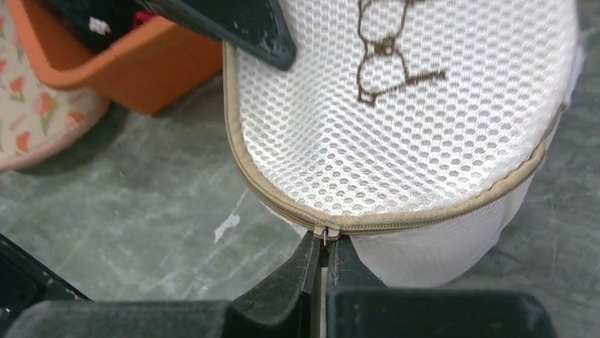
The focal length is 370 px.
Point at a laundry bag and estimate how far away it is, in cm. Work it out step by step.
Position in the image: (390, 139)
Opposite edges: (229, 139), (550, 139)
Size in the image = 550 - 229 = 321 px
Actual size: about 13.0 cm
Depth = focal length * actual size / size in the image = 370 * 13.0 / 321 = 15.0 cm
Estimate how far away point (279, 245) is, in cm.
33.0
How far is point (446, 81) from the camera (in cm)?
14.9
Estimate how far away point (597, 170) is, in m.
0.30
